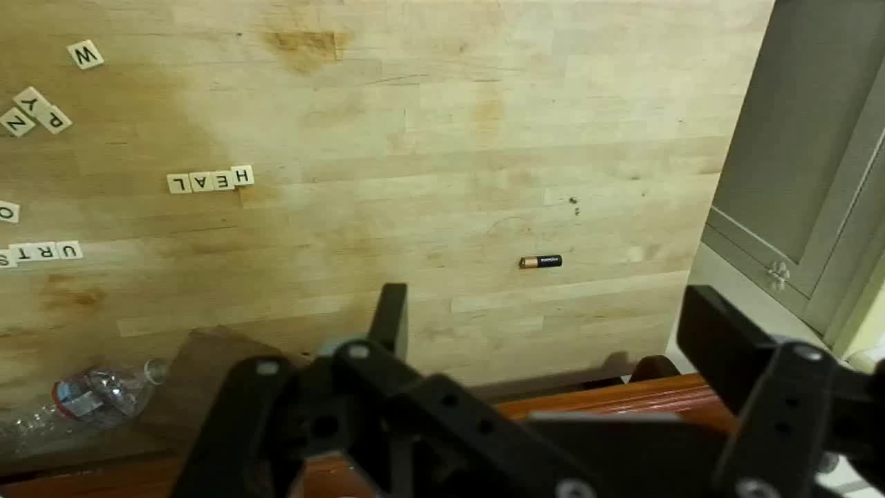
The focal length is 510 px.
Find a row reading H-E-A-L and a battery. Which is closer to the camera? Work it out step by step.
Row reading H-E-A-L: pixel (211, 180), depth ≈ 48.2 cm
Battery: pixel (541, 261), depth ≈ 61.7 cm
Comparison: 48.2 < 61.7
Answer: row reading H-E-A-L
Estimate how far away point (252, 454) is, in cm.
8.4
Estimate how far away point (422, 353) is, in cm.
65.4
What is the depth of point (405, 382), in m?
0.10
